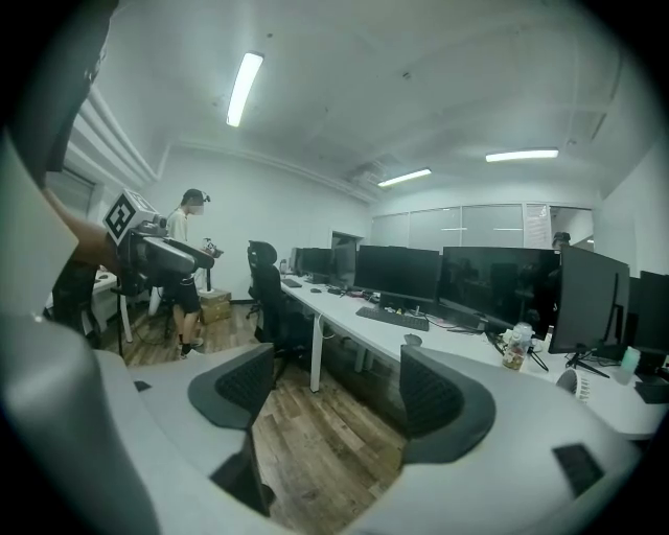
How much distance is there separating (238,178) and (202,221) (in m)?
1.05

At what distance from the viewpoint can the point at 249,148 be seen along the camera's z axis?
7.530 feet

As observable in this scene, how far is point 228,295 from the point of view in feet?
7.14

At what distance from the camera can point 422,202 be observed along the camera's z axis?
10.748 feet

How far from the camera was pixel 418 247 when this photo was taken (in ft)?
11.08

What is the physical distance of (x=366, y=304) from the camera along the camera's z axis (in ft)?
3.88

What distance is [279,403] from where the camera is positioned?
90.3 cm

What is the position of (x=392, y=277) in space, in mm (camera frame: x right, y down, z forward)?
(374, 57, 1006)

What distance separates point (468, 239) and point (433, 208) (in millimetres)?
1050

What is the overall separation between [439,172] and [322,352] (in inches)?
164.89

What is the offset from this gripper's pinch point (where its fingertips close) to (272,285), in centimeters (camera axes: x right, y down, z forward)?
(-41.5, 6.0, 89.6)

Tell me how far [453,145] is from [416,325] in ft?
12.51

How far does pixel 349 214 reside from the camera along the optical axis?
4096 mm

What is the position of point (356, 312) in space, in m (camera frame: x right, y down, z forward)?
(0.128, 0.269, 0.933)

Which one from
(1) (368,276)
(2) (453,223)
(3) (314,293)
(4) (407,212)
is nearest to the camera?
(1) (368,276)

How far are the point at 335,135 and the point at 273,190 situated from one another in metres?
1.65

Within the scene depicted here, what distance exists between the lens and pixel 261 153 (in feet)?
7.81

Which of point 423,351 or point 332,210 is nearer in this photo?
point 423,351

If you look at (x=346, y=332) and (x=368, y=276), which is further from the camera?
(x=368, y=276)

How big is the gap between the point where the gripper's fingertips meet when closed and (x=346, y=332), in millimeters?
711

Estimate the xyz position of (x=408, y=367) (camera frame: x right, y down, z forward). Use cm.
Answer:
(3.9, 5.3, 7.3)

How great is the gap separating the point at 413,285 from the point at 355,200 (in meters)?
3.83

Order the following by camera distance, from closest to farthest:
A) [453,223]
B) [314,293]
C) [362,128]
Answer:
[314,293] < [362,128] < [453,223]

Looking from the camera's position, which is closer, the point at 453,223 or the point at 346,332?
the point at 346,332

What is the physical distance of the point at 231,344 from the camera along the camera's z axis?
5.007 feet

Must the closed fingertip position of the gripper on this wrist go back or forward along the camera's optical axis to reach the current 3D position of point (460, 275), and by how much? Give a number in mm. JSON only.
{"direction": "forward", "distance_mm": 633}

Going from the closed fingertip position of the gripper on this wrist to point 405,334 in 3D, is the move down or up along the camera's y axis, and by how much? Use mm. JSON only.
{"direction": "down", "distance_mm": 256}
